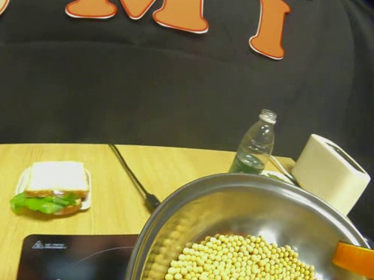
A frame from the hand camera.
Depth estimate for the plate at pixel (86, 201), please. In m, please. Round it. Around 0.36 m.
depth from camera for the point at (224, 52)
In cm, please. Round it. The depth is 60 cm.
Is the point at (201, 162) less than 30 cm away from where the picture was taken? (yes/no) No
